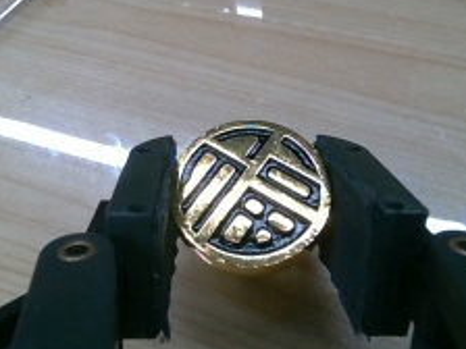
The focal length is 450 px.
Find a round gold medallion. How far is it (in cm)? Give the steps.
Pixel: (252, 198)
Edges: (177, 196), (329, 196)
Span in pixels = 329 - 177 = 152 px
Actual span ≈ 2.8 cm
Distance from the camera = focal length * actual span / span in pixels = 450 * 2.8 / 152 = 8.3 cm
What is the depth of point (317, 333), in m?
0.109
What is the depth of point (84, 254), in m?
0.066
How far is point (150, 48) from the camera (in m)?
0.157
